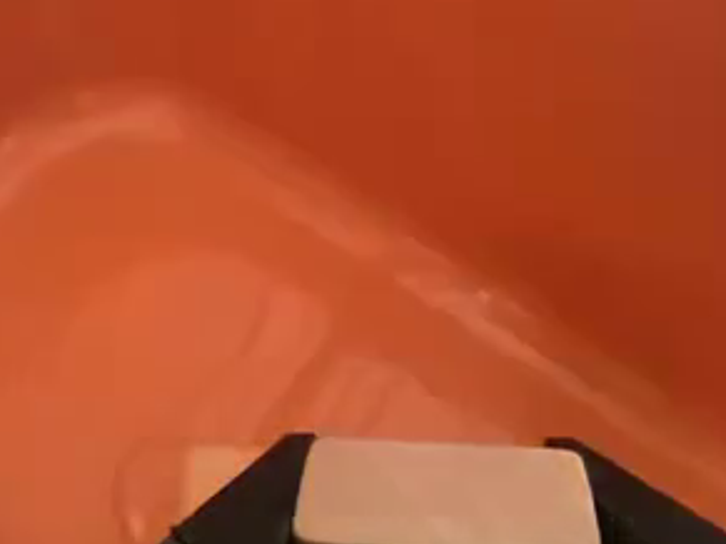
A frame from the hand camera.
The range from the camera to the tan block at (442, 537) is 74mm.
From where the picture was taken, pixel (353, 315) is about 206mm away.
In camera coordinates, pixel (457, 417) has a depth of 194mm.
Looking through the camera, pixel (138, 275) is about 211mm away.
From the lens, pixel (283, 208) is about 214mm away.
